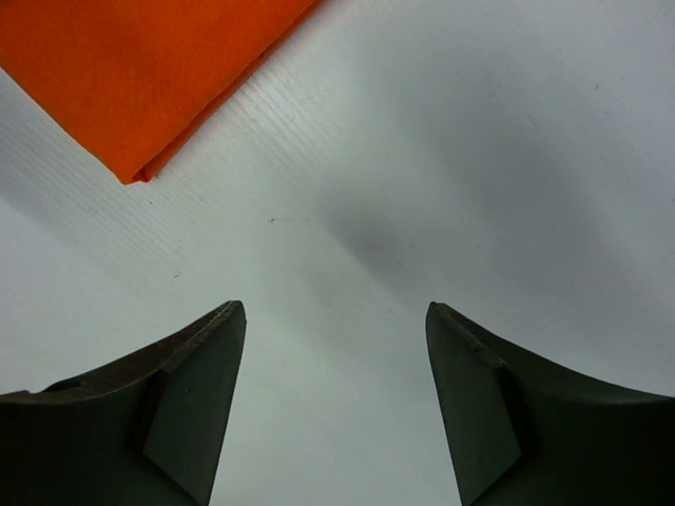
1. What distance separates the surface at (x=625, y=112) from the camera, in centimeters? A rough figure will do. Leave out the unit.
15
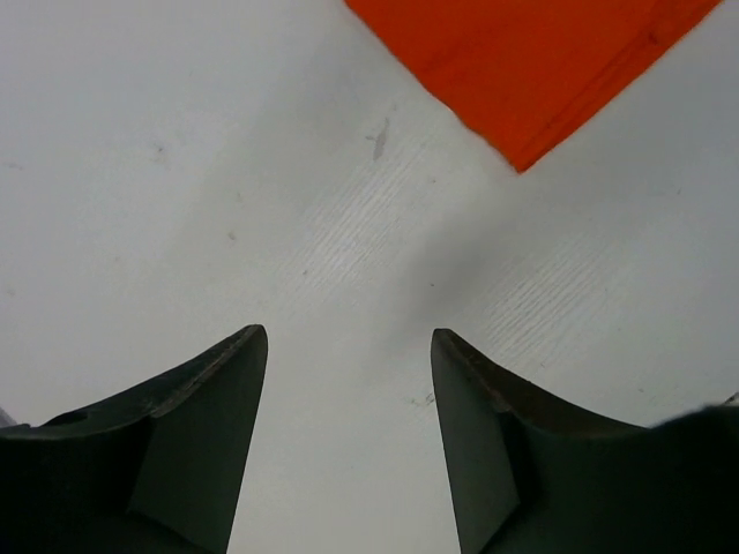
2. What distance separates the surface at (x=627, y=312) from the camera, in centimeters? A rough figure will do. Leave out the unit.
29
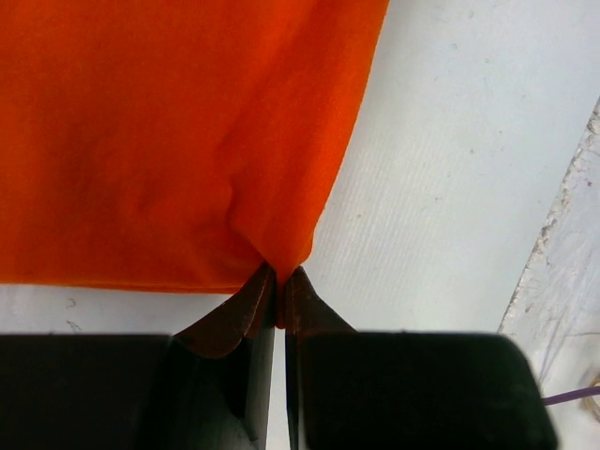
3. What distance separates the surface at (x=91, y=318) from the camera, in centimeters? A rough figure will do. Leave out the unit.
14
